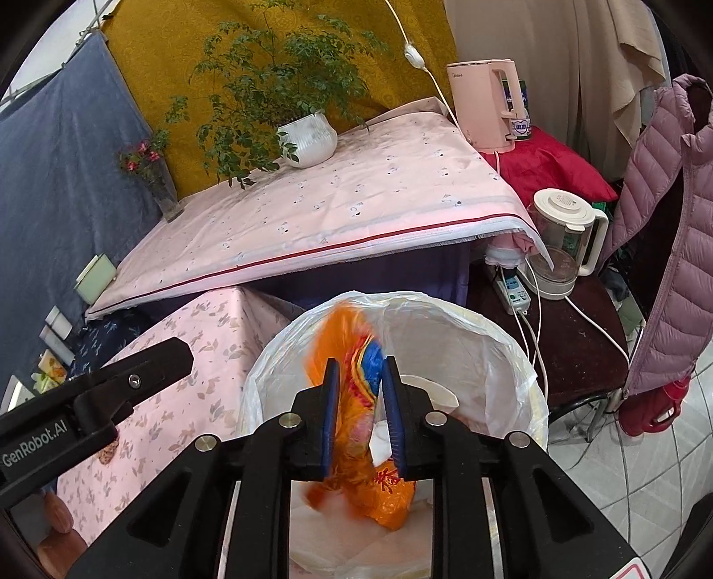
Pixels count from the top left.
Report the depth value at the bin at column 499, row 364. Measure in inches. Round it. Around 8 inches.
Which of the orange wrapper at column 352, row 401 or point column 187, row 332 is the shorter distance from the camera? The orange wrapper at column 352, row 401, I think.
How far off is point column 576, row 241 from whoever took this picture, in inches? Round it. I'd estimate 18 inches.
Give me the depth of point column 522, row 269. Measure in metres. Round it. Maybe 0.55 metres.
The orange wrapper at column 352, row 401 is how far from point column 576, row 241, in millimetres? Just about 602 millimetres.
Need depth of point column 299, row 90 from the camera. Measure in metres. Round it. I'd say 0.47 metres.
